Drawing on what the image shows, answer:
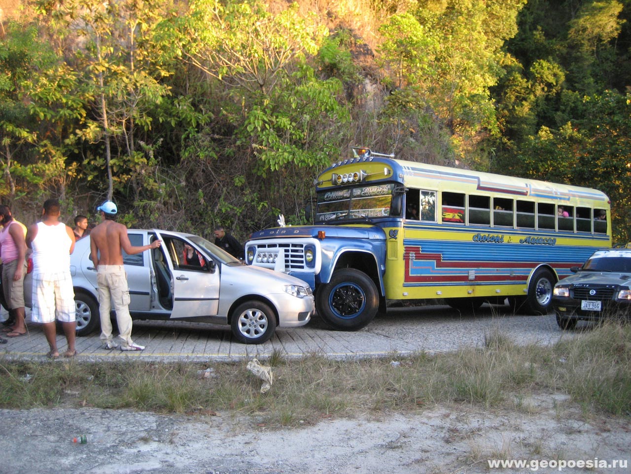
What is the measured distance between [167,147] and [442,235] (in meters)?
8.67

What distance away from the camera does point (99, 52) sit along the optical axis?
14211 mm

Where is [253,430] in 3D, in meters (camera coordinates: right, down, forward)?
(-0.55, 1.71, 5.32)

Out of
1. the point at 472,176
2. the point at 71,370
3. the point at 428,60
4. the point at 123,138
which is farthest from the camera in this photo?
the point at 428,60

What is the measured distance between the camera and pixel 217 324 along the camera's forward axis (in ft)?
30.1

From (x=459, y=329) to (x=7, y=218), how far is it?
307 inches

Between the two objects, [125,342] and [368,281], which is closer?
[125,342]

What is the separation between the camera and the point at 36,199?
15.0 meters

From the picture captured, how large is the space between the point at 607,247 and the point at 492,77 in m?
11.9

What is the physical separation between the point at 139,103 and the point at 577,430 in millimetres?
12528

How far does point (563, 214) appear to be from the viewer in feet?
46.5

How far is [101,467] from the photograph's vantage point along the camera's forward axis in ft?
14.7

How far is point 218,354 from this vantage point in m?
7.55

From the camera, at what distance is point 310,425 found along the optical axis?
5469mm

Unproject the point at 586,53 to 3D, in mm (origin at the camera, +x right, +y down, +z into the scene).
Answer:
(13894, -9394, 30828)

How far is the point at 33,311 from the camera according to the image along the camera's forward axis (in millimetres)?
6852

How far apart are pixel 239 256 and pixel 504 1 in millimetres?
21967

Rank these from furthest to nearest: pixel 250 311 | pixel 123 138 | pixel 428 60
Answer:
pixel 428 60
pixel 123 138
pixel 250 311

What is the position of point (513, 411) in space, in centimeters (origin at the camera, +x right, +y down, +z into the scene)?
(197, 174, 599)

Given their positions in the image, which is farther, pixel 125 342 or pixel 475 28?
pixel 475 28

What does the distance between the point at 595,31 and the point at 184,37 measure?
82.6 ft

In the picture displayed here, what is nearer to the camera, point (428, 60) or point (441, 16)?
point (428, 60)

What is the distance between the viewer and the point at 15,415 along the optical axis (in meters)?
5.43
